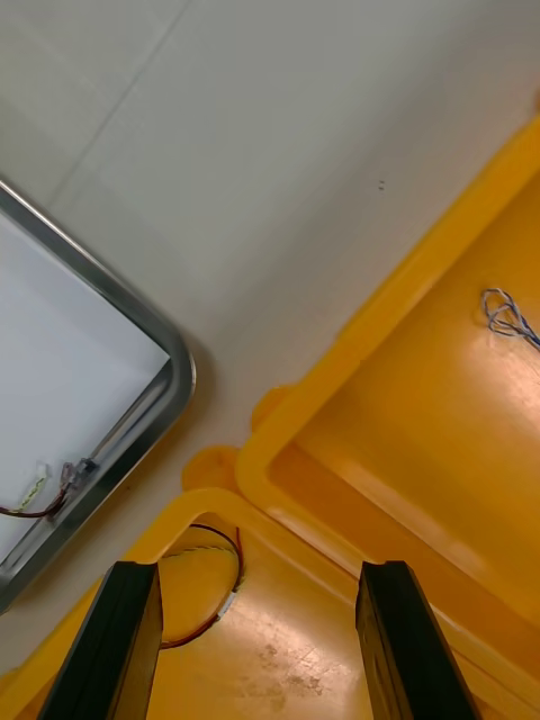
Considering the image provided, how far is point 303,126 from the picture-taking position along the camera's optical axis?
24.6 centimetres

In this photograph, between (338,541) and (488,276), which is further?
(488,276)

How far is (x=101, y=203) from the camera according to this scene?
0.26 m

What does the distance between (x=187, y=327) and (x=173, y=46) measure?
0.503 ft

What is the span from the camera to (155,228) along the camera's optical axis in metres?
0.26

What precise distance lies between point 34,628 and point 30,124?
35.0 centimetres

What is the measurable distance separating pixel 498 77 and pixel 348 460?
24.0 centimetres

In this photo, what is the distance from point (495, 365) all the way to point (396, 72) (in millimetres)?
180

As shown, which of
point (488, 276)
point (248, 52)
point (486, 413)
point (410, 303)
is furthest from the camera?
point (486, 413)

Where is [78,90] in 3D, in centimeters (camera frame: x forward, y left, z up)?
(24.0, 10.0, 14.7)

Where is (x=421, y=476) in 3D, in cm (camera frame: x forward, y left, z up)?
(29.9, -10.8, -7.9)

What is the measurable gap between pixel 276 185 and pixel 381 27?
3.83 inches

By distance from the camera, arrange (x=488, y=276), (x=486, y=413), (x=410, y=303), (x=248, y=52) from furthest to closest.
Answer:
(x=486, y=413)
(x=488, y=276)
(x=248, y=52)
(x=410, y=303)

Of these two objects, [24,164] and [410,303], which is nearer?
[410,303]

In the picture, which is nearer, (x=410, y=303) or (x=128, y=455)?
(x=410, y=303)

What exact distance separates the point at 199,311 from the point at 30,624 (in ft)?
0.90

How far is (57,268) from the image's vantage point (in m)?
0.26

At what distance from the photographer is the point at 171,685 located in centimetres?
34.3

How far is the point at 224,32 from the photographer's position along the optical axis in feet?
0.77

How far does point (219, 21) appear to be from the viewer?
0.23 metres

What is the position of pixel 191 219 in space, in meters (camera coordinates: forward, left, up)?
(0.258, 0.040, 0.081)

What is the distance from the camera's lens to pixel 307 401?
215mm

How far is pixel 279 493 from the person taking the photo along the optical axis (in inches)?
9.02
